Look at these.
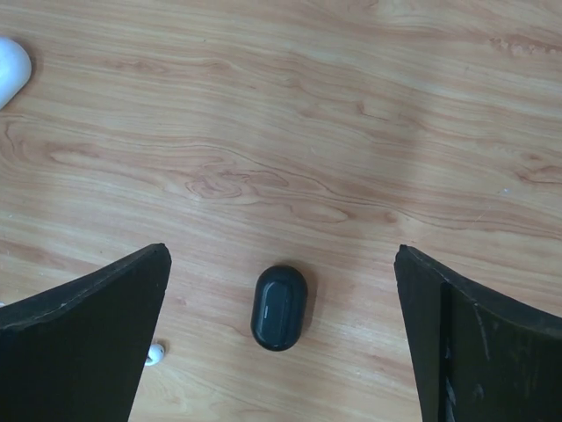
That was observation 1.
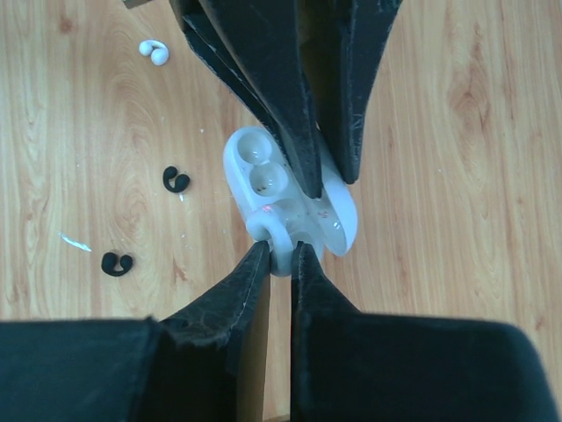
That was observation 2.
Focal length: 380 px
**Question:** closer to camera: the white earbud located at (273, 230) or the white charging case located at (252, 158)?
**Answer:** The white earbud

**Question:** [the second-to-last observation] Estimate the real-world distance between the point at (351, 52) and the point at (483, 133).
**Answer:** About 11.0 cm

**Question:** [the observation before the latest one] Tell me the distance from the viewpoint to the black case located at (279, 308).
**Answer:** About 28.0 cm

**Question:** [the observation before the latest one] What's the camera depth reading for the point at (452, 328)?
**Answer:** About 9.0 cm

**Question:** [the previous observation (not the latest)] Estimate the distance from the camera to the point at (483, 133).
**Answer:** About 26.0 cm

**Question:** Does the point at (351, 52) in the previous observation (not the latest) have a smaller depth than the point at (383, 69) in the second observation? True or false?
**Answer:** True

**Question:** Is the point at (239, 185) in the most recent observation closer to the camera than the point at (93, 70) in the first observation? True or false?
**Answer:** True

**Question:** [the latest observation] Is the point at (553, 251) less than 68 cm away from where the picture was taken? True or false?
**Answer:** True

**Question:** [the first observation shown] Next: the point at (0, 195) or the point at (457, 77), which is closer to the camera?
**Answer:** The point at (457, 77)

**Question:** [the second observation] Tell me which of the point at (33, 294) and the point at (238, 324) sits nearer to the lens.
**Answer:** The point at (238, 324)

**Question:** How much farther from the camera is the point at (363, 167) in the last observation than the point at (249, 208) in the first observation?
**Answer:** 11.6 cm

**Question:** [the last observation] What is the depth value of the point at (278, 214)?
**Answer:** About 15.0 cm

